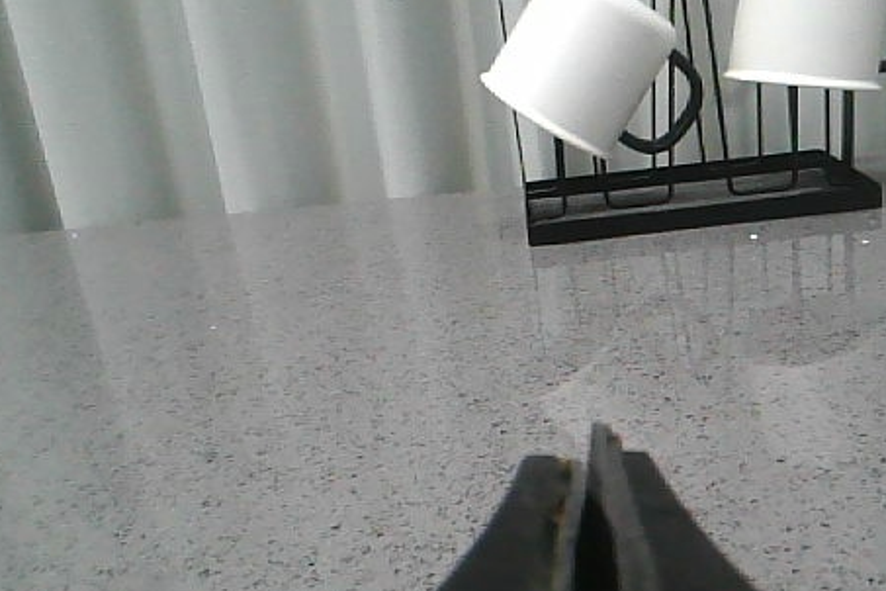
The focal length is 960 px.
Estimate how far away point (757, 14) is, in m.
0.56
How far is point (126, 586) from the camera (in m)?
0.30
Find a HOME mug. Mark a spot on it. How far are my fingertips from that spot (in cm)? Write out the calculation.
Where the fingertips would meet: pixel (578, 573), depth: about 11.6 cm
HOME mug: pixel (583, 55), depth: about 54.1 cm
Forward = object depth - fingertip depth = 54.1 - 11.6 = 42.5 cm
Right of the fingertips: about 0.1 cm
Down from the fingertips: about -17.0 cm
Total distance = sqrt(forward^2 + right^2 + down^2) = sqrt(42.5^2 + 0.1^2 + (-17.0)^2) = 45.8 cm
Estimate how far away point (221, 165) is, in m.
0.76
